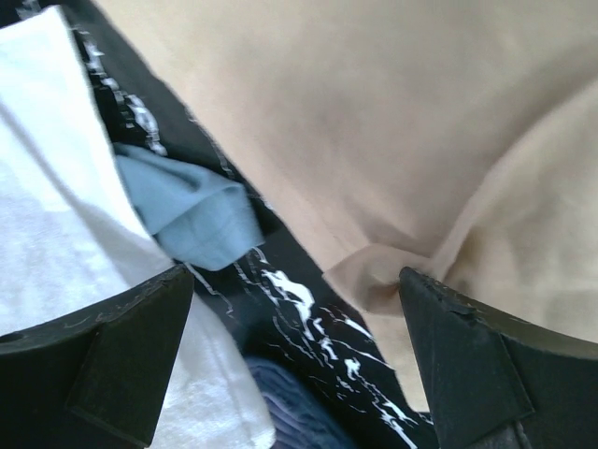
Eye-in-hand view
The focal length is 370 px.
Which side of centre would the white cloth at [76, 248] appear on in a copy of this photo wrongly mirrored left-to-right twice, right or left?
Answer: Left
To centre the blue-grey garment at [196, 210] by extending the frame, which side should I extend, right or left?
Answer: Left
